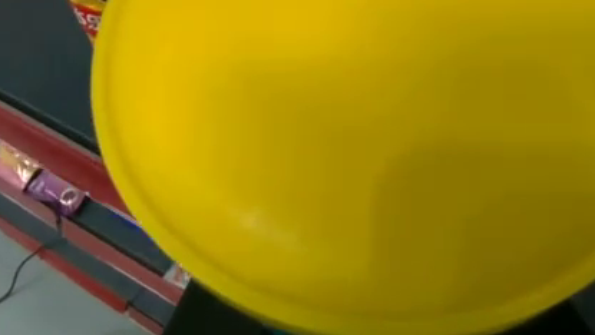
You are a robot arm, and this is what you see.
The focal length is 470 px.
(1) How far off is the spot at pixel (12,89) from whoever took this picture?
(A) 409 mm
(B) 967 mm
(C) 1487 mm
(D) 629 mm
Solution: (A)
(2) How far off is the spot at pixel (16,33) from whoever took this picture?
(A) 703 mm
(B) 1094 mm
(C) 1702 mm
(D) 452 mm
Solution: (D)
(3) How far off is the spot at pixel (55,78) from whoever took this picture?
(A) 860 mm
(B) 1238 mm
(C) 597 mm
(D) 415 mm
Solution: (D)
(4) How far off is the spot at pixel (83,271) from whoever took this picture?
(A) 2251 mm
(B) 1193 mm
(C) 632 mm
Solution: (B)
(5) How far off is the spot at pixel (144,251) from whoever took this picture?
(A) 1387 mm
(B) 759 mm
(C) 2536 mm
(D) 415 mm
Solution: (B)
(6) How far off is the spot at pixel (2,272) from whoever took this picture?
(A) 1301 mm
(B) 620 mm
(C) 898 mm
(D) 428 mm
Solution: (A)
